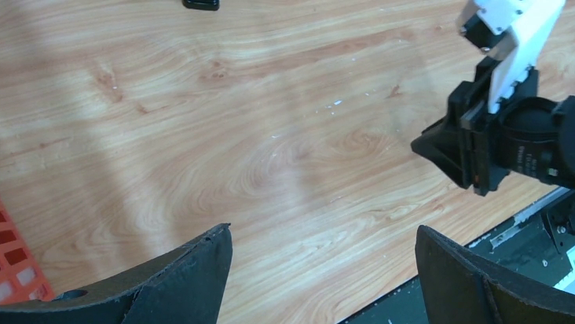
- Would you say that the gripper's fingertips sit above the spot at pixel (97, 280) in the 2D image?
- Yes.
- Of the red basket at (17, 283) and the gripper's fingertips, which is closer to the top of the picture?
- The gripper's fingertips.
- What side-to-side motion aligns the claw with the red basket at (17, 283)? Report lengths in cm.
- 18.5cm to the left.
